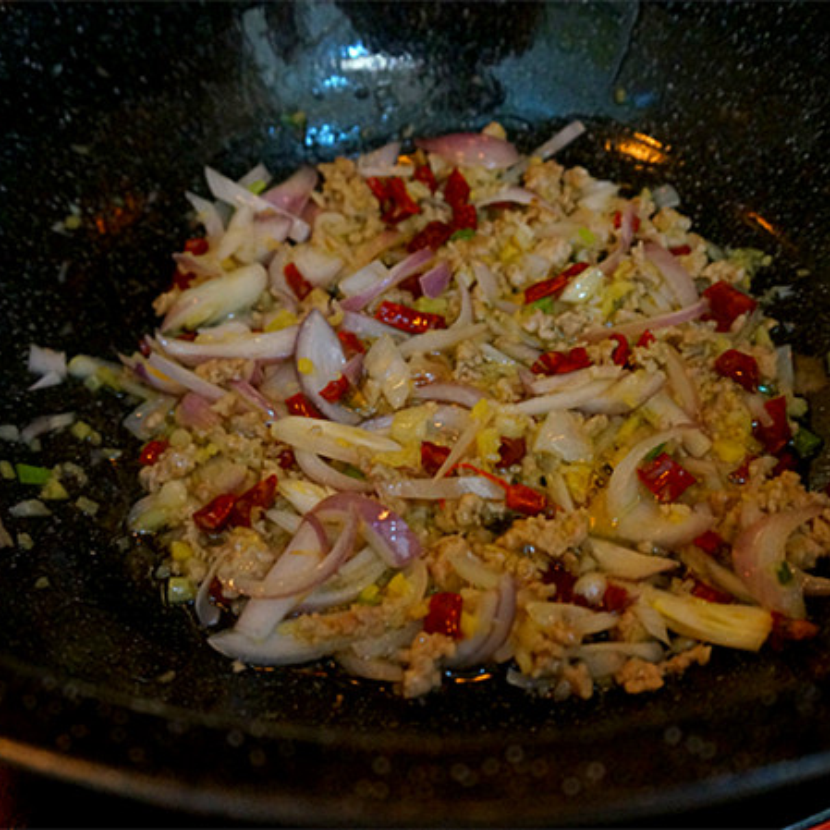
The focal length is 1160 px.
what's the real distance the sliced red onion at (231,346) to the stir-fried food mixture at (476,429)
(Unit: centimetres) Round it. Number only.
8
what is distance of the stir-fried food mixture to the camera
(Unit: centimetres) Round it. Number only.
32
